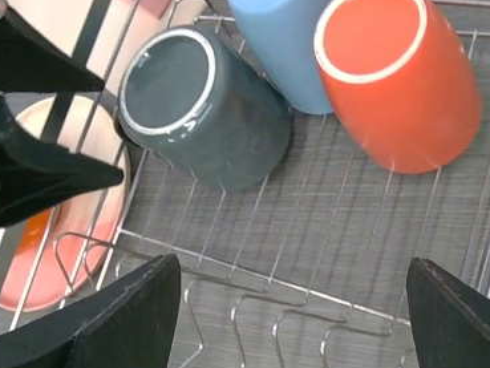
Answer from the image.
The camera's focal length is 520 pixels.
Which direction, right or left in the image, do you nudge the dark grey mug at pixel column 197, row 106 to move it farther from the orange round mug at pixel column 392, row 57? Answer: left
Tap the dark grey mug at pixel column 197, row 106 on its side nearest the orange round mug at pixel column 392, row 57. Does it scoot right or left as the camera sees it? Answer: left
